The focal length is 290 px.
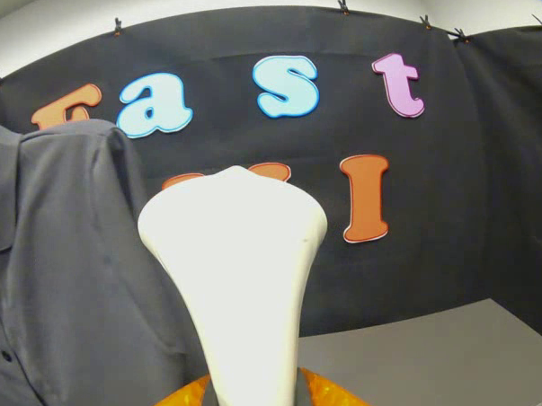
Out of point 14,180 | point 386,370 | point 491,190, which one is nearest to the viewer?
point 14,180

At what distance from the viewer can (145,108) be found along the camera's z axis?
2.738 feet

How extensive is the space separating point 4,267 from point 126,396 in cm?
21.4

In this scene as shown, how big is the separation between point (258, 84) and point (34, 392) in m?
1.02

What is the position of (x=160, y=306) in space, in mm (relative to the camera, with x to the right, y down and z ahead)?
(-100, 104, 235)

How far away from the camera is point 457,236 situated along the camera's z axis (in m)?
1.05

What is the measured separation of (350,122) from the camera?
3.121ft

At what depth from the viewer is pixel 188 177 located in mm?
866

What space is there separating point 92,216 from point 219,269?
7.47 inches

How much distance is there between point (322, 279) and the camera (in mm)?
978

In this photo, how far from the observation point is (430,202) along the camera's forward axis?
1027 mm

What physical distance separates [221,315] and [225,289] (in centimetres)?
1.3

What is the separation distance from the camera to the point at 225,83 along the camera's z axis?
0.87 m

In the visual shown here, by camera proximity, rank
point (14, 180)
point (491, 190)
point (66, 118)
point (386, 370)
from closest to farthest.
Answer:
point (14, 180)
point (386, 370)
point (66, 118)
point (491, 190)

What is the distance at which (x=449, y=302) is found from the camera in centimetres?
108.0

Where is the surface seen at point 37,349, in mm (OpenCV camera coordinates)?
(-264, 172, 209)

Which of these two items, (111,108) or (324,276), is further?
(324,276)

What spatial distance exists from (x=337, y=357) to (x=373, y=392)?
99mm

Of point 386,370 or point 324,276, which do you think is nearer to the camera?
point 386,370

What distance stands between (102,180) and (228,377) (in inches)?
8.71

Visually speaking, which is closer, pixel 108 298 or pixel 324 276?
pixel 108 298

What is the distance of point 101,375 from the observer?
22.2 centimetres

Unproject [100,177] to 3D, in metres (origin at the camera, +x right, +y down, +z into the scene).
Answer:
(-0.153, -0.033, 0.236)
